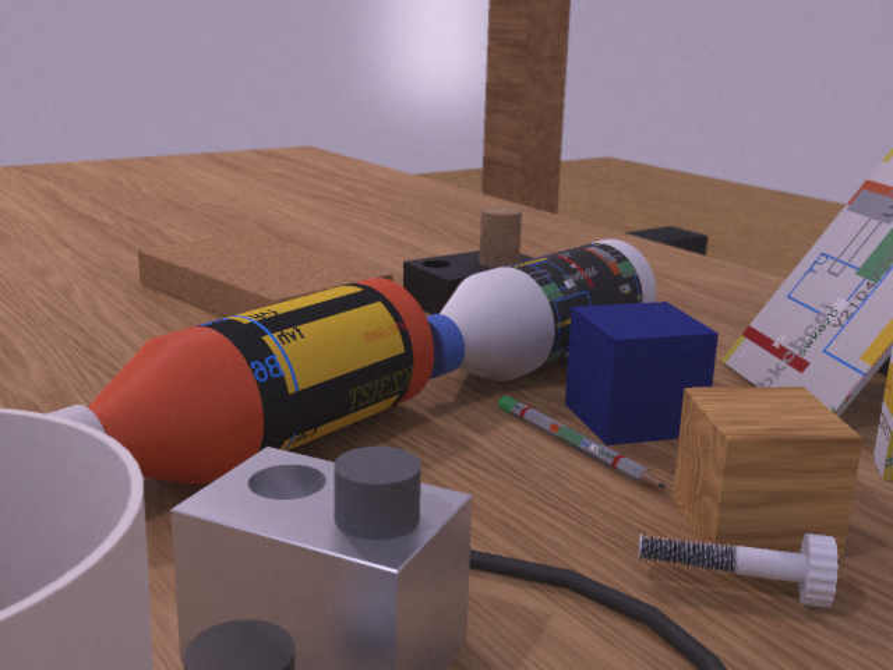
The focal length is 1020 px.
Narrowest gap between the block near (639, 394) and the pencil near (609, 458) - 1.0 cm
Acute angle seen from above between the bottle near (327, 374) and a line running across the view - 51°
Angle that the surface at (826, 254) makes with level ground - 53°
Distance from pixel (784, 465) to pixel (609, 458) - 9.5 cm
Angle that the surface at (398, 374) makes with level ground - 84°
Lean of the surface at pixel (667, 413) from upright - 0°
